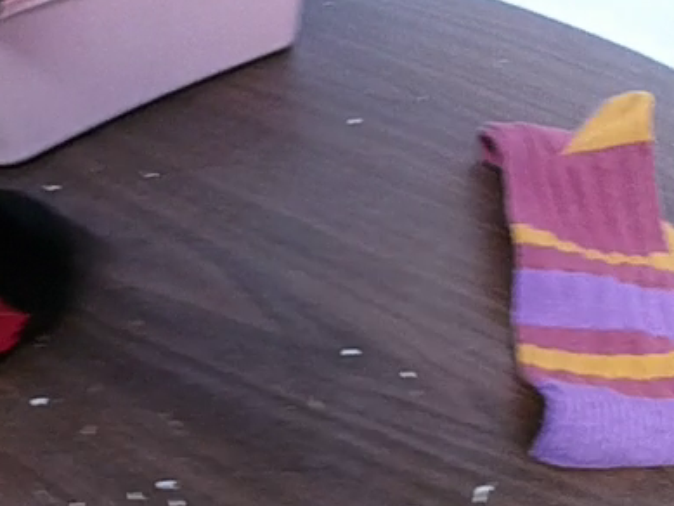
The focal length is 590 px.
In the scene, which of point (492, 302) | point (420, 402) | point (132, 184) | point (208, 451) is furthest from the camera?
point (132, 184)

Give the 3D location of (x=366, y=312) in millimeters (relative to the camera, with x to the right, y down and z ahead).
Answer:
(11, 22, 219)

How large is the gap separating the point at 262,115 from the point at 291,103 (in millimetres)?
21

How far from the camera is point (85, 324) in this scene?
20.0 centimetres

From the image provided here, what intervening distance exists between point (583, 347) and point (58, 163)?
250 mm

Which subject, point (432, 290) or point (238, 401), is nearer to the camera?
point (238, 401)

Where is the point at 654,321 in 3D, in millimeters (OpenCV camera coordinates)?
(127, 25, 211)

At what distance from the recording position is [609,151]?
0.797 feet

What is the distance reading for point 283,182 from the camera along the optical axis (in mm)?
268

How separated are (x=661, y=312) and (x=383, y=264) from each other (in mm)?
117

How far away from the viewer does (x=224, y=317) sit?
8.27 inches

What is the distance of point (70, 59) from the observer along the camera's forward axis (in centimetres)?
24.4

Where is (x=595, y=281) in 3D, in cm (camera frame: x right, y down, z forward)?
(10.1, 0.9, 21.5)

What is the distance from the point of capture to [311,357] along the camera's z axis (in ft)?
0.661

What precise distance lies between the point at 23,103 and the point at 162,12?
8.2 centimetres

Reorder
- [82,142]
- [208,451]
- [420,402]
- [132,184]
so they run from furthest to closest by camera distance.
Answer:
[82,142], [132,184], [420,402], [208,451]

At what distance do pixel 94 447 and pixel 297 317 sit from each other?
0.086 metres

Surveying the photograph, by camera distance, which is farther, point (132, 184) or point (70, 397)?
point (132, 184)

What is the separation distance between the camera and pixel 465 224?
26.2cm

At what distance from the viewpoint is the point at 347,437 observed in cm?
18.1

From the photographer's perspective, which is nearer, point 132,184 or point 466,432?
point 466,432

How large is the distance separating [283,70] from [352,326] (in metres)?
0.198

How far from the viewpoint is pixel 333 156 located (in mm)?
287
